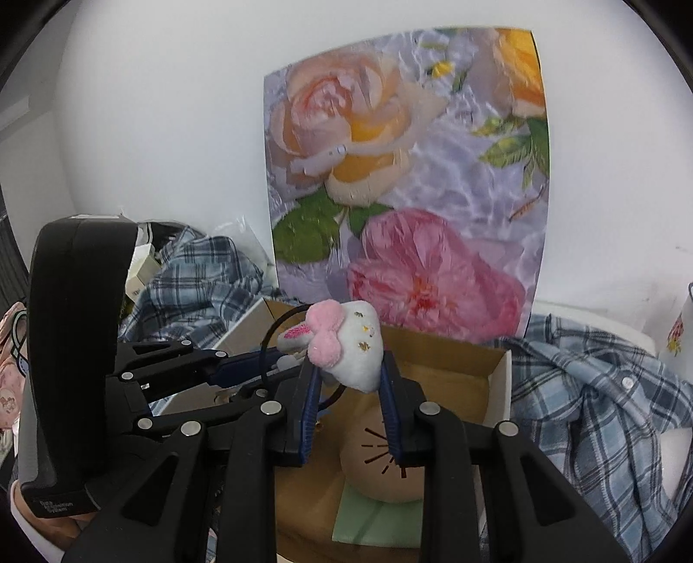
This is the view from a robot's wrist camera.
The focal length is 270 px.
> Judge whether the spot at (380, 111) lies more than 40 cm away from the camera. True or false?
False
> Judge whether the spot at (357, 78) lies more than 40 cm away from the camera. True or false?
False
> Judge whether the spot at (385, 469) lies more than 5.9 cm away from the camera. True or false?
True
